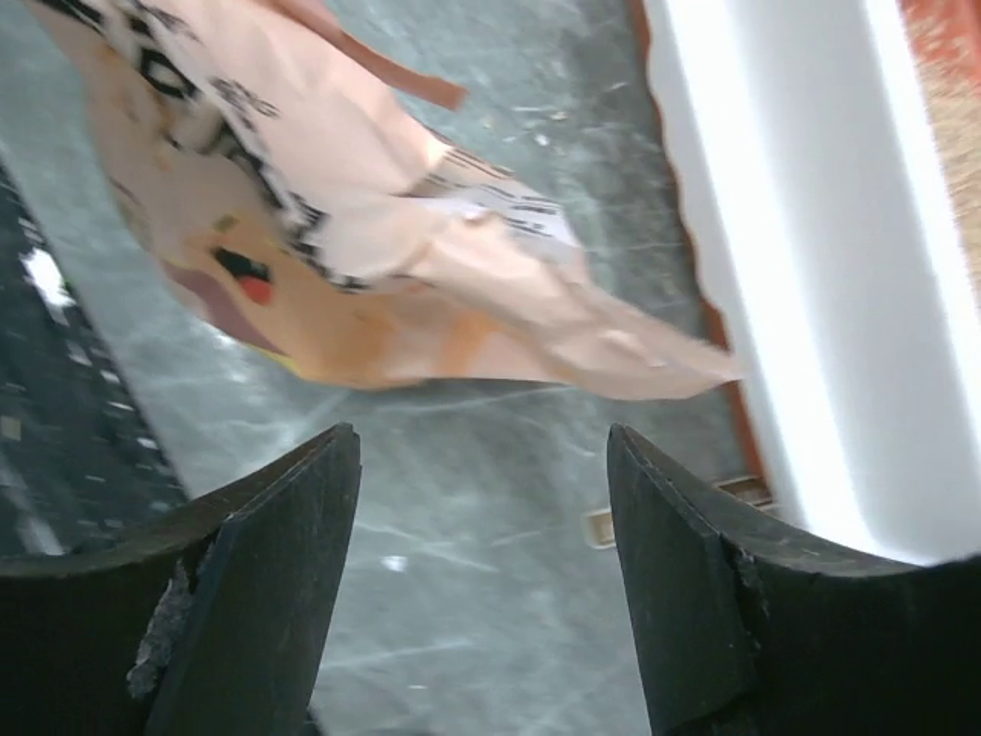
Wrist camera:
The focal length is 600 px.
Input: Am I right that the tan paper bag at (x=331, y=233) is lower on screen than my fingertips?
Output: No.
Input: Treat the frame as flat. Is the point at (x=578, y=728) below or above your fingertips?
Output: Below.
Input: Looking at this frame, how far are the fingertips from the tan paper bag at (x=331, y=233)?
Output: About 68 millimeters.
